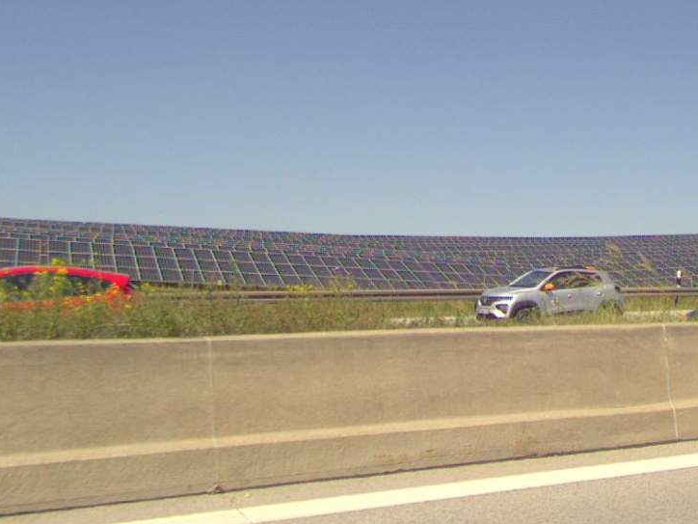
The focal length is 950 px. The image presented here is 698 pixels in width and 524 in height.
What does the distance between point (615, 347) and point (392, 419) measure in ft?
6.51

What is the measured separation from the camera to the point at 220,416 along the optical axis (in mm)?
6009

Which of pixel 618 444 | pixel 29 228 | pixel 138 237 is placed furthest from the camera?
pixel 29 228

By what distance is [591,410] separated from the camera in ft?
23.0

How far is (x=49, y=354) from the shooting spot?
227 inches

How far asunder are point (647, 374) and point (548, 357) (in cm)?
98

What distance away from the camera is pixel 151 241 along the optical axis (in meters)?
55.4

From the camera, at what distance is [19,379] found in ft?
18.6

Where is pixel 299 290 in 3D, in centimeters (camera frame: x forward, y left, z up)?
(888, 42, -25)

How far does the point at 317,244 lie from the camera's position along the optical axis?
66726 millimetres

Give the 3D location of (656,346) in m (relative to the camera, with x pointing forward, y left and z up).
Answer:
(7.38, -2.48, -0.66)

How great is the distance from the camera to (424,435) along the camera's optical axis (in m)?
6.50

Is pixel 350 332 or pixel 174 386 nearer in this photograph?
pixel 174 386

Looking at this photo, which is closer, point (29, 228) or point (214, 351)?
point (214, 351)

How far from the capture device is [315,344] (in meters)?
6.36

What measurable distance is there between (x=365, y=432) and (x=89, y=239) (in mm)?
49832

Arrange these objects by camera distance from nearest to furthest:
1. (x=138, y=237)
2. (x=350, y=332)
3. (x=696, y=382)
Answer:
(x=350, y=332) → (x=696, y=382) → (x=138, y=237)

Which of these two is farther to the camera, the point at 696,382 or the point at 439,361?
the point at 696,382

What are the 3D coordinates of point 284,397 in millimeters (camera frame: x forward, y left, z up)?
(6194, 387, -824)

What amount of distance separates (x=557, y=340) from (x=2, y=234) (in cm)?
5041

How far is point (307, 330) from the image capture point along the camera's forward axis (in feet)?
20.7

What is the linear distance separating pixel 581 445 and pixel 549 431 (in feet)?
0.93

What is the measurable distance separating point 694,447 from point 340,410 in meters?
2.64
